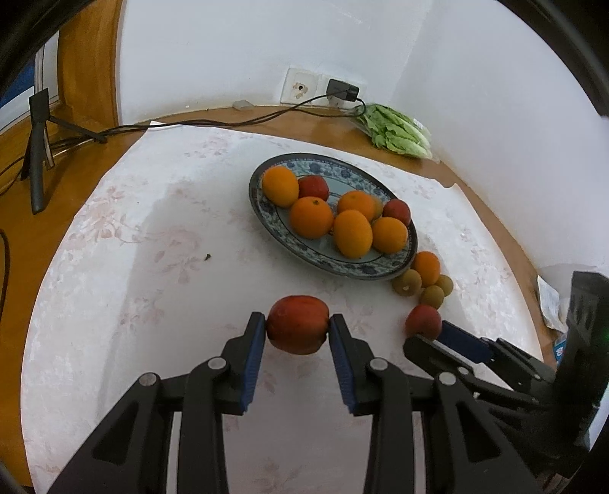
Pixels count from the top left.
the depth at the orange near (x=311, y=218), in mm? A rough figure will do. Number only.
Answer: 177
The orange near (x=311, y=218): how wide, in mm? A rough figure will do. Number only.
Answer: 35
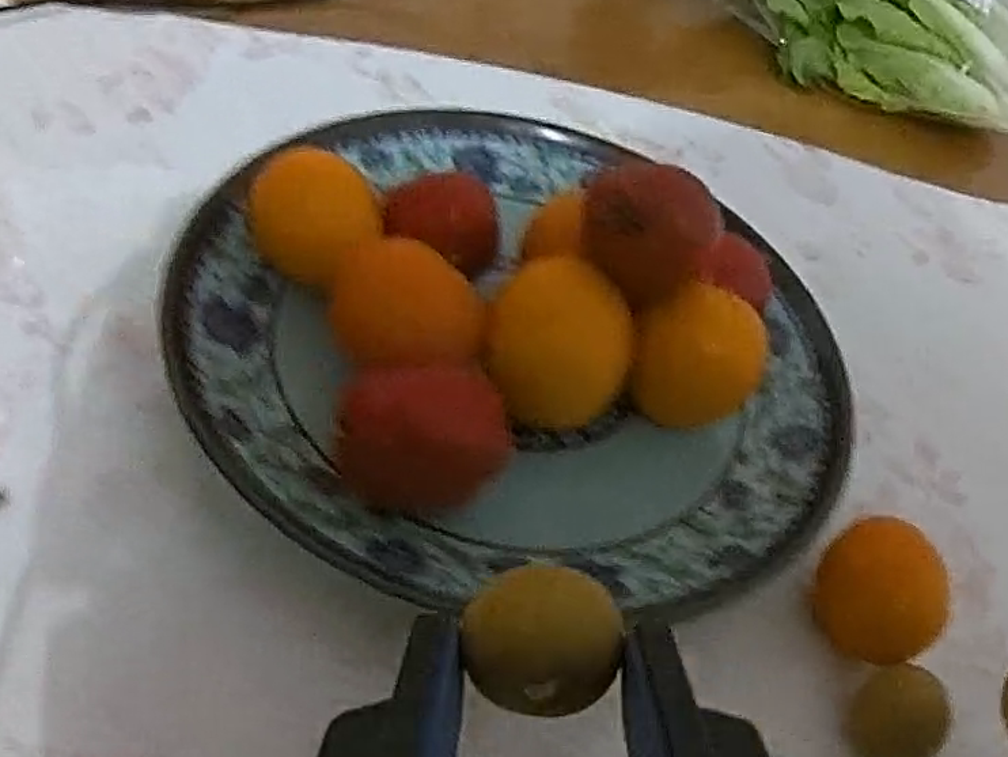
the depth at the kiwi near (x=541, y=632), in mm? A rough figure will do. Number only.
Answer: 115
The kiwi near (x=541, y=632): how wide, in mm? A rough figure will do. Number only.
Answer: 23
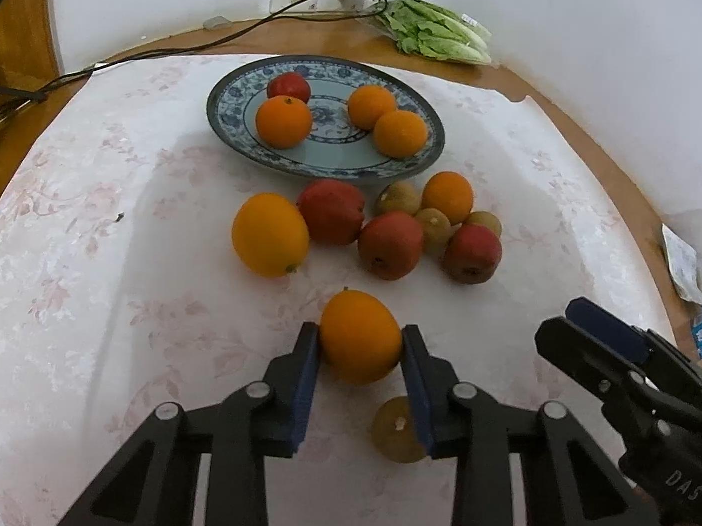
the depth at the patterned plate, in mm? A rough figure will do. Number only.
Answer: 194
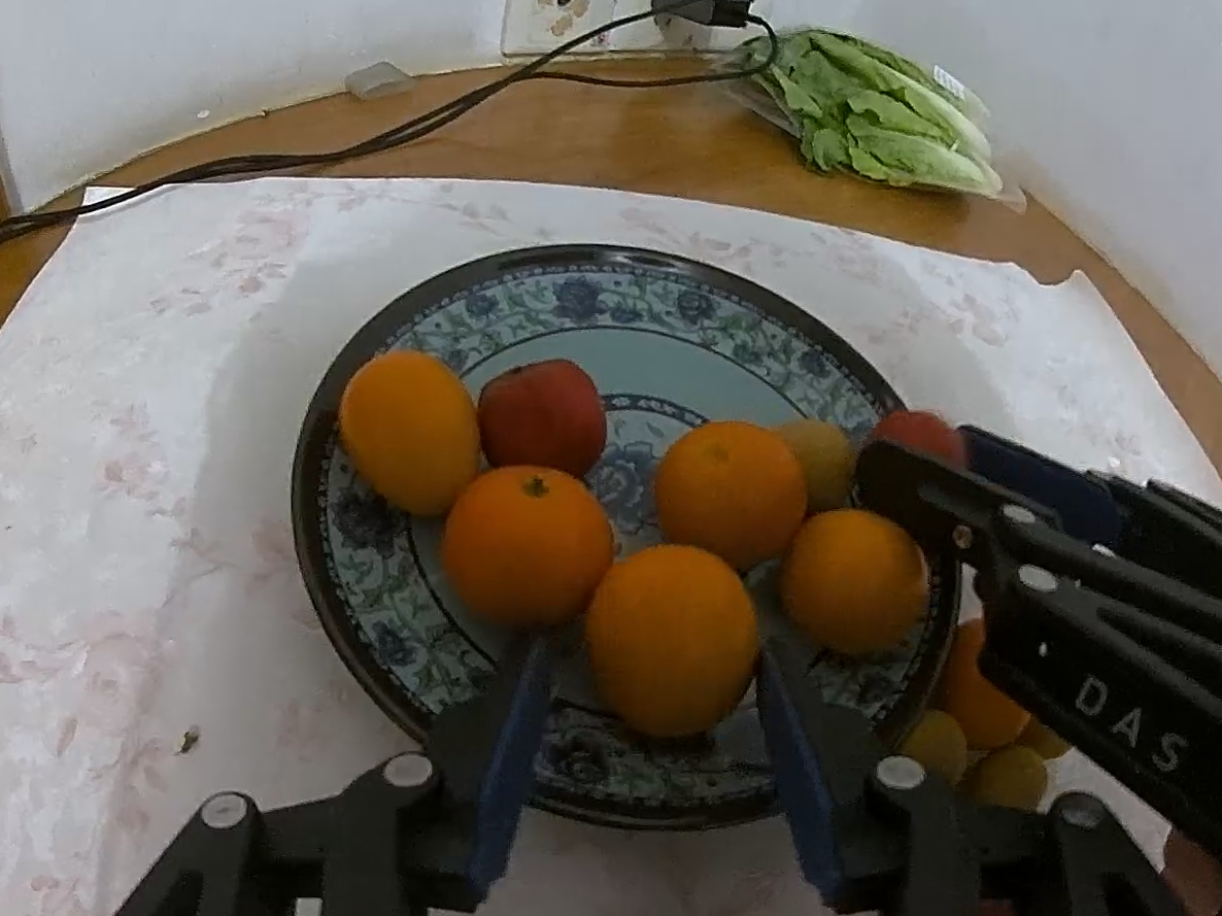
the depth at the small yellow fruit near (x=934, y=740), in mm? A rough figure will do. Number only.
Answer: 126
